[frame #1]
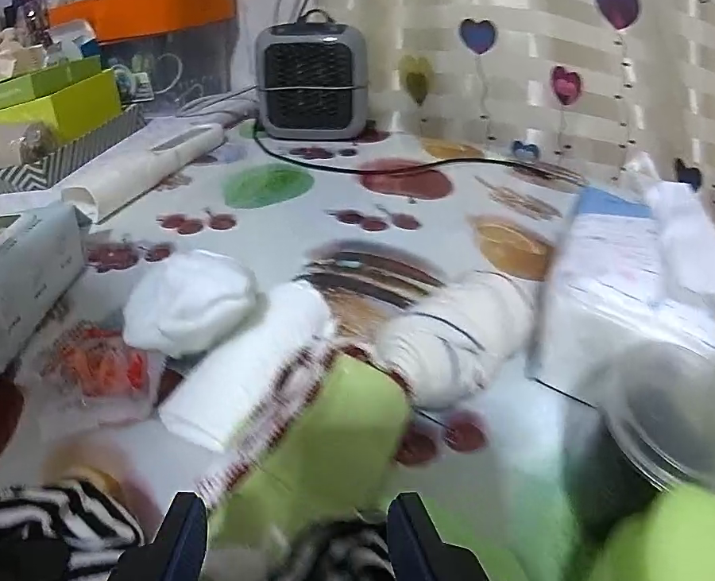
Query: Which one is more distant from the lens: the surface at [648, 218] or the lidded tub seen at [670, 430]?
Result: the surface at [648, 218]
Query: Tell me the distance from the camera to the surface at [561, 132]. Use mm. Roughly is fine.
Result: 569mm
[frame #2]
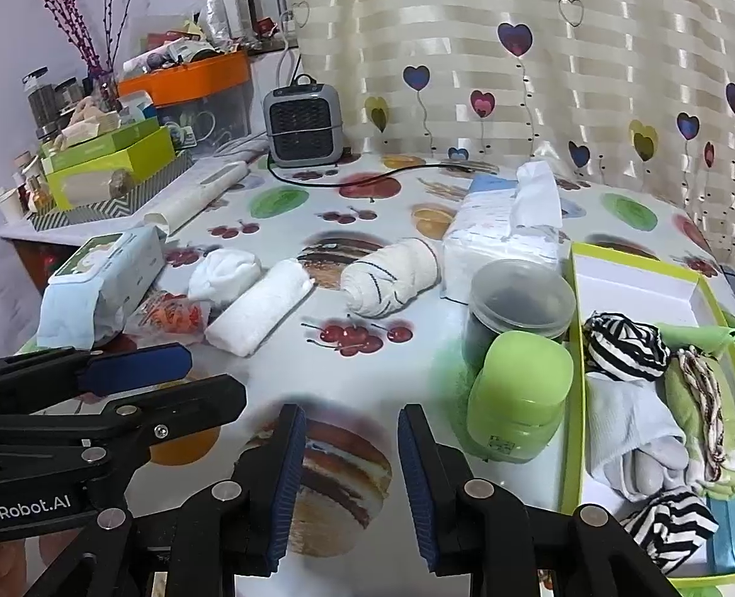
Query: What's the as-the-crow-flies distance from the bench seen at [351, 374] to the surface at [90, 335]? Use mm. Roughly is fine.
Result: 220mm
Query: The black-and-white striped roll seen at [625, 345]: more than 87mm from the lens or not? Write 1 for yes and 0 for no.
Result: 1
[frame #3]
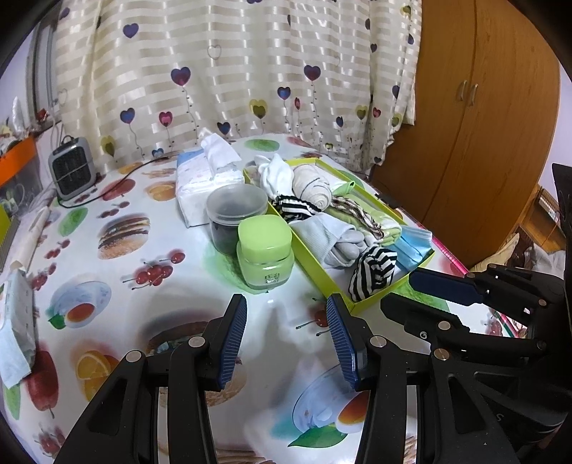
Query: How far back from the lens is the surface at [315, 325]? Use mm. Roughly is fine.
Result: 198mm
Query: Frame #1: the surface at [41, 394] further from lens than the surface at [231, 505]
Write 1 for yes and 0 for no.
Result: 1
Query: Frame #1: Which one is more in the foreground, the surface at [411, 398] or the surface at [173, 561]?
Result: the surface at [173, 561]
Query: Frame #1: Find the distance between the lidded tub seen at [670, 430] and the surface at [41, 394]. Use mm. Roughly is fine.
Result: 289mm
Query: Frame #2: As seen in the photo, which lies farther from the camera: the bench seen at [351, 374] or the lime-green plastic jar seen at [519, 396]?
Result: the bench
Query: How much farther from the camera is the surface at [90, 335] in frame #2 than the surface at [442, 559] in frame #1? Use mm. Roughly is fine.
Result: 177mm
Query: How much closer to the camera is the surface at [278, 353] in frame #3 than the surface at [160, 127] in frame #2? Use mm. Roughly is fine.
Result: 473mm
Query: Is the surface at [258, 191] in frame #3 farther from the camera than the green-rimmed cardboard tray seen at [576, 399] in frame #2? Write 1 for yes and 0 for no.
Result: 1
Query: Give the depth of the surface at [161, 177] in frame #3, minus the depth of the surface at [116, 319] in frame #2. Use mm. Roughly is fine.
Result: 94mm
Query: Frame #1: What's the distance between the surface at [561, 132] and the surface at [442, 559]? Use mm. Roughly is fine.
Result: 602mm
